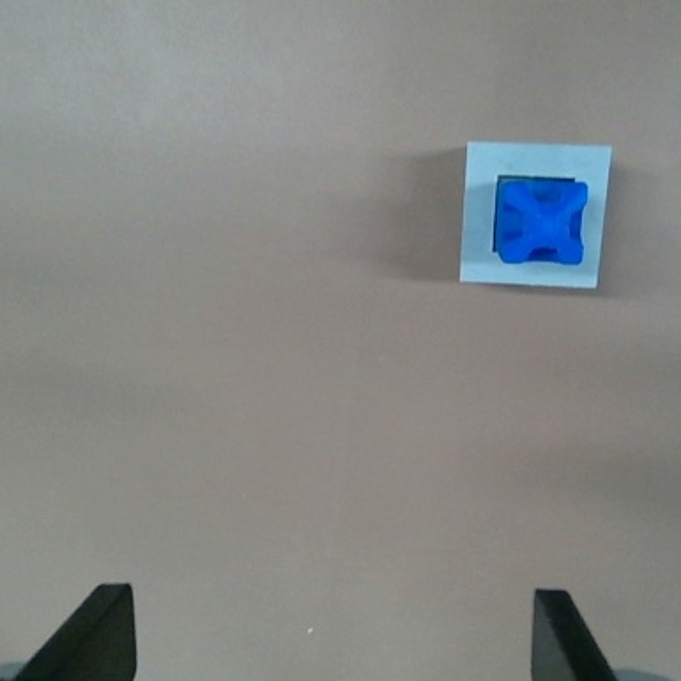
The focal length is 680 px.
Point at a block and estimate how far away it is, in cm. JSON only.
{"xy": [535, 197], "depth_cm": 38.7}
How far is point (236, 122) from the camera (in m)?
0.519
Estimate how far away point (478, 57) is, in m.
0.493
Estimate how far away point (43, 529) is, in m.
0.623
